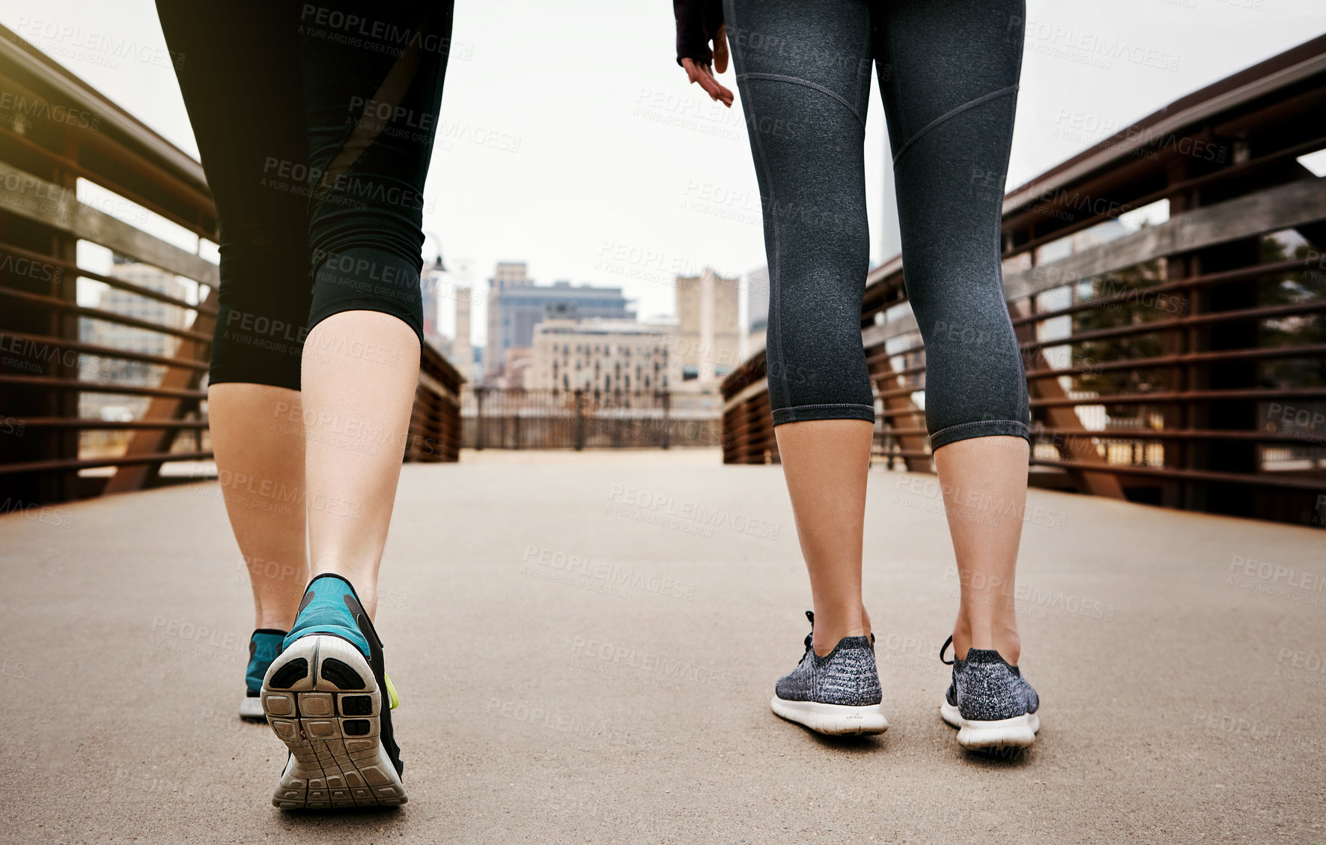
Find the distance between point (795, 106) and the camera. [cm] 126.9
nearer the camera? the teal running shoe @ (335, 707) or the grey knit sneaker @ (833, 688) teal running shoe
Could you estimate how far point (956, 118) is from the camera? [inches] 49.8
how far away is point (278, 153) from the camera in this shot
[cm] 132.5
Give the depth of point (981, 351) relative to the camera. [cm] 122.4
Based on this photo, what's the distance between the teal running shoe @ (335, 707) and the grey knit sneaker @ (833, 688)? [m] 0.581
